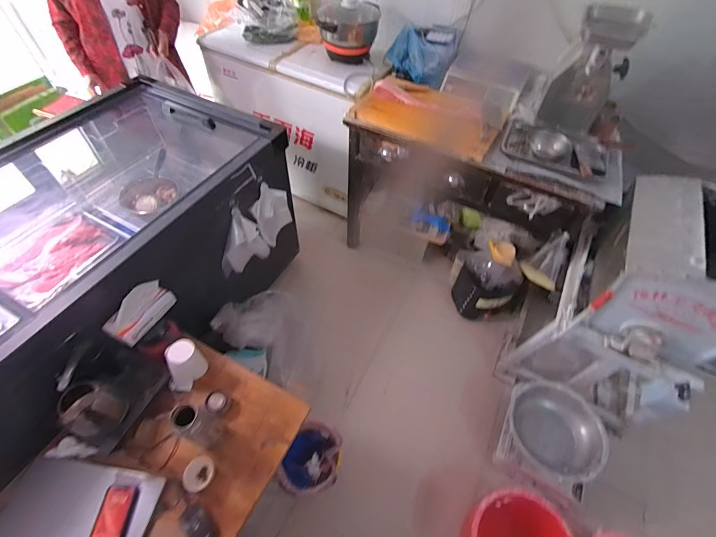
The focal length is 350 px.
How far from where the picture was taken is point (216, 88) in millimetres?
2171

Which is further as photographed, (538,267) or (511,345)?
(511,345)

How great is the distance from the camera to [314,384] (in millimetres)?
1598

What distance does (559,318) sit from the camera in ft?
4.448

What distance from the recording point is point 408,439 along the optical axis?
155.0 cm

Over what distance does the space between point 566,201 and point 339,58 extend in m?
1.327

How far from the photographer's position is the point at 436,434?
5.121ft

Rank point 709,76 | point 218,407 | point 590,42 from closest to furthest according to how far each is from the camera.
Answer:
point 218,407, point 590,42, point 709,76

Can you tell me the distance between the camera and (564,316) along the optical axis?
1.324m

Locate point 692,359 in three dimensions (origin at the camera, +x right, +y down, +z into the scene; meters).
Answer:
(1.170, 0.318, 1.210)

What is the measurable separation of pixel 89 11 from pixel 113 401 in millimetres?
1684

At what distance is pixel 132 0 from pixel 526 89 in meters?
1.896

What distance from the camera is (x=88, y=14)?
1530mm

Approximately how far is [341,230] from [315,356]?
3.033 feet

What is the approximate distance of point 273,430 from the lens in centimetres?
103.3

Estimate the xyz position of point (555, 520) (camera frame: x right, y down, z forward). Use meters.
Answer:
(0.630, 0.804, 1.104)

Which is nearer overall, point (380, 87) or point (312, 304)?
point (380, 87)

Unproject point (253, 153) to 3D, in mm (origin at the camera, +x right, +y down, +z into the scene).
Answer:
(-390, -430, 1298)

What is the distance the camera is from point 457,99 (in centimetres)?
154.0

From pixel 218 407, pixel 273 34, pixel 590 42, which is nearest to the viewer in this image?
pixel 218 407

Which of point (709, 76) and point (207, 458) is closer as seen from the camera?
point (207, 458)

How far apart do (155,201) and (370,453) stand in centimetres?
144.0

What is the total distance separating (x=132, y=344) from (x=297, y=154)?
57.39 inches
